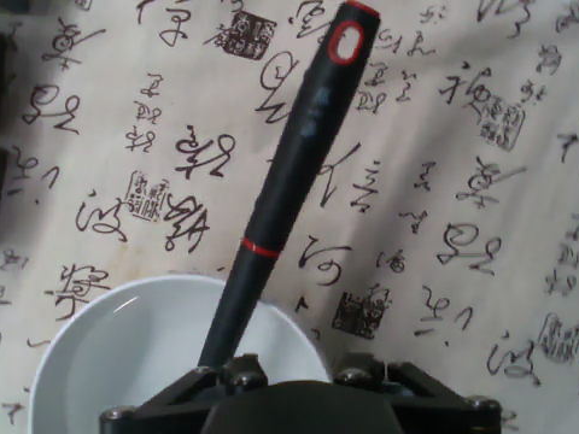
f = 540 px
point (163,386) range from camera = 37.5 centimeters.
depth at point (50,212) = 39.6 centimeters.
camera-to-point (442,169) distance = 38.0 centimeters.
point (471,282) depth value = 38.0 centimeters.
point (442,169) to point (92,80) straight line = 25.5 centimeters.
3D dist point (471,282) to point (551,78) = 15.3 centimeters.
